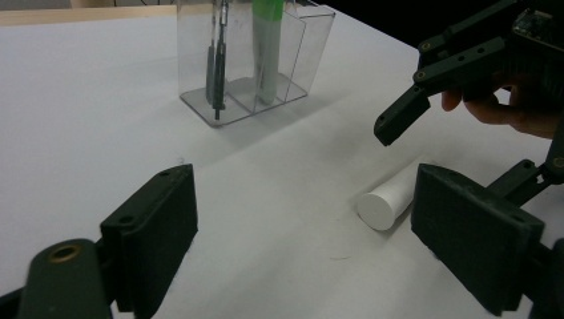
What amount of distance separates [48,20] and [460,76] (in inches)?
17.83

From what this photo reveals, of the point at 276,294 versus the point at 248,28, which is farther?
the point at 248,28

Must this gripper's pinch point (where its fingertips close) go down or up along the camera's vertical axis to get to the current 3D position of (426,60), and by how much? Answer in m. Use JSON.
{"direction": "up", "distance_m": 0.074}

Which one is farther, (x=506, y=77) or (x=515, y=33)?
(x=506, y=77)

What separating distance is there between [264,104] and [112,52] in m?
0.171

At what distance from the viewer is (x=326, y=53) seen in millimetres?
420

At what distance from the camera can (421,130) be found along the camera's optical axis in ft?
1.035

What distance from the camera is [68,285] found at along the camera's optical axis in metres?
0.052

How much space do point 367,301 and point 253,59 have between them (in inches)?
7.12

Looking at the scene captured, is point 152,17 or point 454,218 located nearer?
point 454,218

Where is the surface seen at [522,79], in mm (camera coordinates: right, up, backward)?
(159, 54, -190)

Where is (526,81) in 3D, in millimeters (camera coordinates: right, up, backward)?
(162, 52, -190)

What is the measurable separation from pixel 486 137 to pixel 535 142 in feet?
0.247

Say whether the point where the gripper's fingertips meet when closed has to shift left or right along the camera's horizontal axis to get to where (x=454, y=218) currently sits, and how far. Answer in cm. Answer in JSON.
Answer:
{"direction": "right", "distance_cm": 3.6}

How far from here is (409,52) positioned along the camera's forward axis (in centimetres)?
51.2

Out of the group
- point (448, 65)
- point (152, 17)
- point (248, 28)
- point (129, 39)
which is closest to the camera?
point (448, 65)

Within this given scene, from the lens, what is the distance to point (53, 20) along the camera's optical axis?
0.357 m

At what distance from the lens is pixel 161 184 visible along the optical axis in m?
0.082

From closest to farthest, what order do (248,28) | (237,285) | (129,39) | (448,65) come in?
(237,285) → (448,65) → (248,28) → (129,39)

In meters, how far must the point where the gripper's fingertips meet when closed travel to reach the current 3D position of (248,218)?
0.083

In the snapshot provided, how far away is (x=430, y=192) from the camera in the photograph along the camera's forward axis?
0.083 metres

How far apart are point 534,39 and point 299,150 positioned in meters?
0.160

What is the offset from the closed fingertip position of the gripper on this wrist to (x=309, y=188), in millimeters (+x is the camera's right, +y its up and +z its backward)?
(11, -14, -102)

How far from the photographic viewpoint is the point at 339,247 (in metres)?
0.183

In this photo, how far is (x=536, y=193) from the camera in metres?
0.140

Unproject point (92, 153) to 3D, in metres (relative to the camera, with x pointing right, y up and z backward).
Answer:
(-0.129, 0.004, -0.195)

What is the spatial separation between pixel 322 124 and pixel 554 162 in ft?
0.576
